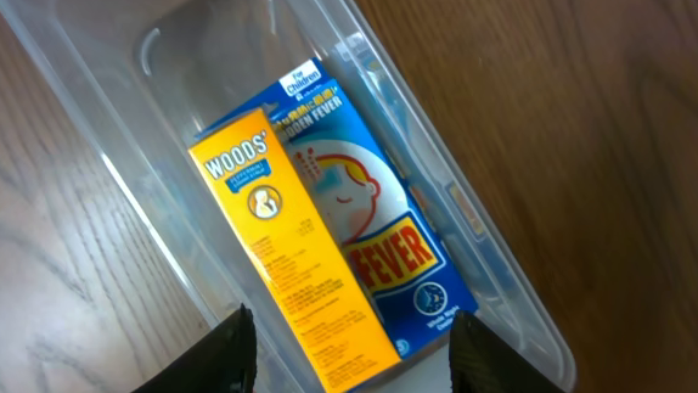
<question>Before grasping the yellow box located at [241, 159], does the gripper need to go left? Return a boolean.</question>
<answer>True</answer>
<question>By how much should the gripper move forward to bring its tips level with the yellow box? Tell me briefly.</question>
<answer>Roughly 10.5 cm.</answer>
